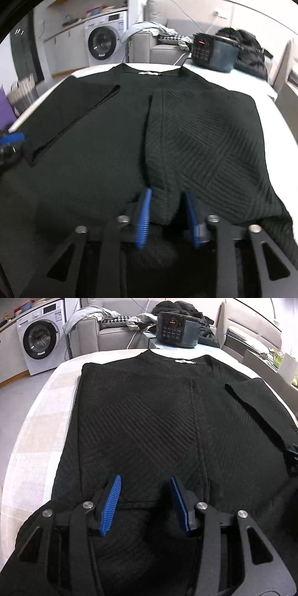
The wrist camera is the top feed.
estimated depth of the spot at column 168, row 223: 11.1 cm
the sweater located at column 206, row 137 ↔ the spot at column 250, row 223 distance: 11.8 cm
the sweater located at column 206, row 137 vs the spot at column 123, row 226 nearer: the spot at column 123, row 226
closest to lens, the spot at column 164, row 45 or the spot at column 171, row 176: the spot at column 171, row 176
